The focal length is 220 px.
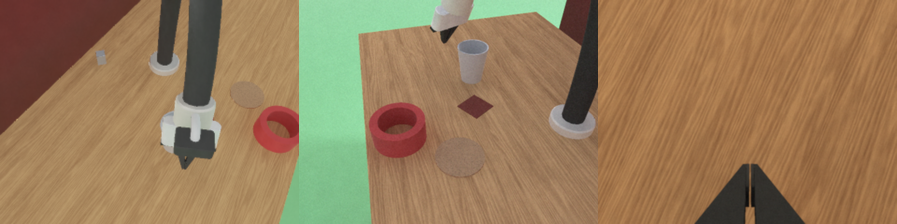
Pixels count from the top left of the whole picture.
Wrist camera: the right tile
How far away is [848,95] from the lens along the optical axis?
0.210m

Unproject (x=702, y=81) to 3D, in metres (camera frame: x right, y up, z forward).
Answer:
(-0.045, 0.030, 0.217)

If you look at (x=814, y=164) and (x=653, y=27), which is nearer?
(x=814, y=164)

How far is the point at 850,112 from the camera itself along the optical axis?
0.682ft

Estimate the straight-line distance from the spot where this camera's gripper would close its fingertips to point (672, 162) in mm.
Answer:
107

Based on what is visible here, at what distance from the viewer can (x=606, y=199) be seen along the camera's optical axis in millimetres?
205

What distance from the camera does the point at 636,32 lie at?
226 millimetres

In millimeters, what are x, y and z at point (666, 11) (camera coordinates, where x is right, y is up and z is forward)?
(-84, 106, 227)

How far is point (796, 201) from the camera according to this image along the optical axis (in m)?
0.200

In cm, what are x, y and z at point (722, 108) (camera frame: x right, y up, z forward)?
(-2.4, 0.4, 21.3)

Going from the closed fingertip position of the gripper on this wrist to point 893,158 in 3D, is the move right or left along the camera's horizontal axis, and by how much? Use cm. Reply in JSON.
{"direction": "right", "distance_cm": 13.4}

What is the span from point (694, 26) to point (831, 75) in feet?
0.483

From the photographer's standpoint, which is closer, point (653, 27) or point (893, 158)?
point (893, 158)

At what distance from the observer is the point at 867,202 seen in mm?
197

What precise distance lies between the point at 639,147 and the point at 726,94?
0.325ft

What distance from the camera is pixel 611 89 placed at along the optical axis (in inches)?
8.61

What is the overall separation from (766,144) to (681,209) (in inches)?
3.94

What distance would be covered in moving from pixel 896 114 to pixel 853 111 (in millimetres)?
40

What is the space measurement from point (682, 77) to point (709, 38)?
48 mm

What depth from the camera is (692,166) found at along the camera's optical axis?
207mm

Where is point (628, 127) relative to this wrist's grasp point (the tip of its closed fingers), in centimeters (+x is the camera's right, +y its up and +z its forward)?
(-11.9, 2.1, 8.3)

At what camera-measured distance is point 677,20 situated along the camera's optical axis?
0.226 meters

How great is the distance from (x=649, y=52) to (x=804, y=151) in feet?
0.607
